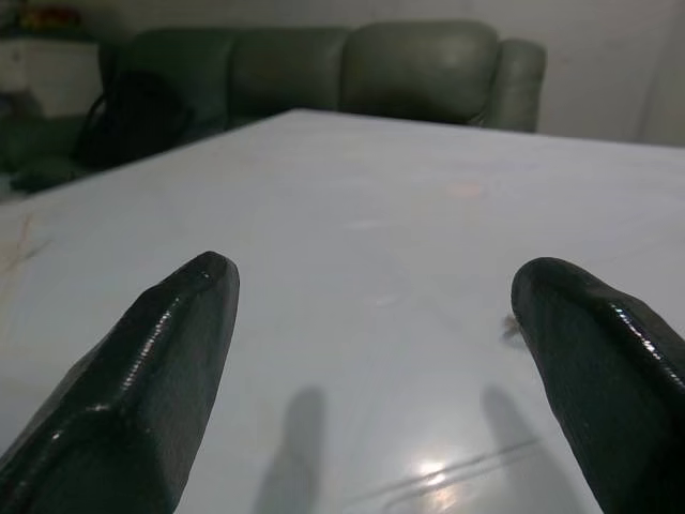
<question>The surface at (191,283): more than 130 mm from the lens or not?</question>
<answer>No.</answer>
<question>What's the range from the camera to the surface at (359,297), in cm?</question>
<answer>26.0</answer>
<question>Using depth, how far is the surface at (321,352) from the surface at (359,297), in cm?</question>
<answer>5.7</answer>
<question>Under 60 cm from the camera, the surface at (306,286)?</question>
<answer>Yes.</answer>
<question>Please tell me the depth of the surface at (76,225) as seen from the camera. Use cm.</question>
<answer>34.3</answer>
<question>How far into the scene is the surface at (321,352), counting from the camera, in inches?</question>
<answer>8.4</answer>
